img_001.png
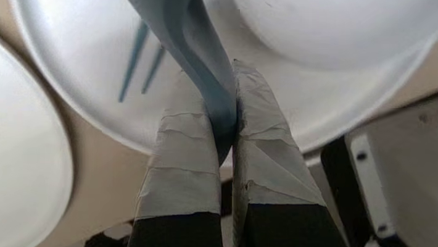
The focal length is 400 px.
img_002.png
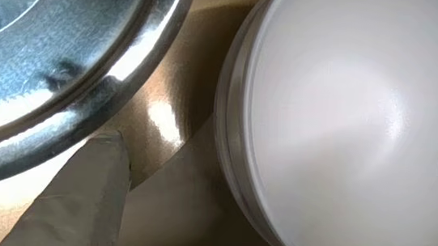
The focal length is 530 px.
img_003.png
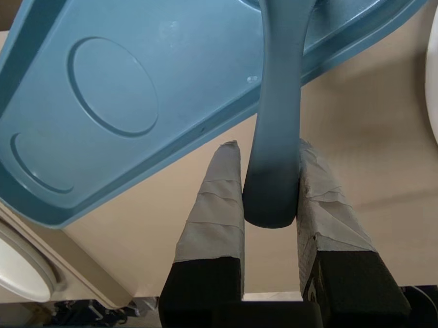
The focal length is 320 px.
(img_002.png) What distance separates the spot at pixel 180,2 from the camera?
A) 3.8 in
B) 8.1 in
B
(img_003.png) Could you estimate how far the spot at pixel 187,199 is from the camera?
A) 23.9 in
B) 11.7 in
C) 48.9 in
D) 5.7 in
B
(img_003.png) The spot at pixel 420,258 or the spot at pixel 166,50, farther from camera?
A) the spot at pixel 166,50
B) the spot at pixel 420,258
B
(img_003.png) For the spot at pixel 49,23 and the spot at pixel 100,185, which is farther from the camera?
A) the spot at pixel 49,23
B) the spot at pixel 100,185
B
